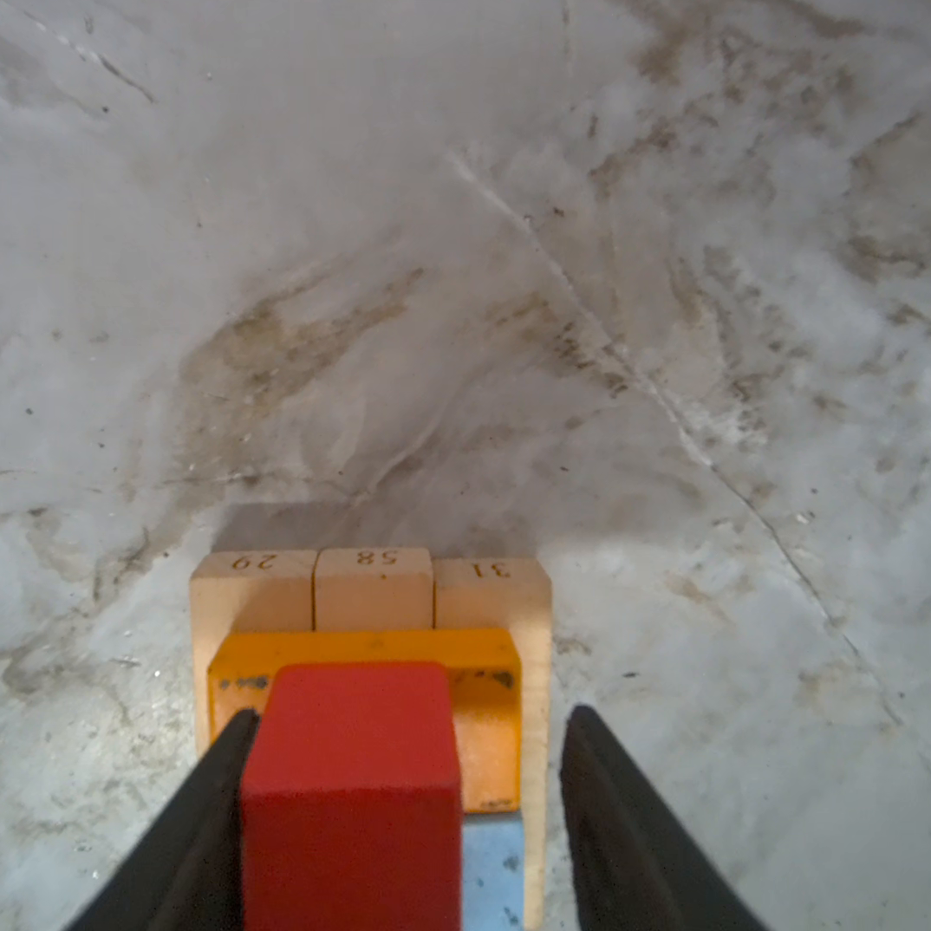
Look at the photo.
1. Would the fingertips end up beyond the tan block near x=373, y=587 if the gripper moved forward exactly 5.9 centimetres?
yes
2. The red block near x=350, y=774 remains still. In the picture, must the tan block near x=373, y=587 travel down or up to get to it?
down
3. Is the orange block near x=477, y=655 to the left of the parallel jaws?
no
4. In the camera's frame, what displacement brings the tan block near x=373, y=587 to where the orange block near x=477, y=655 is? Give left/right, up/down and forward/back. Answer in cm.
2.0 centimetres to the right, 0.9 centimetres down and 1.0 centimetres back
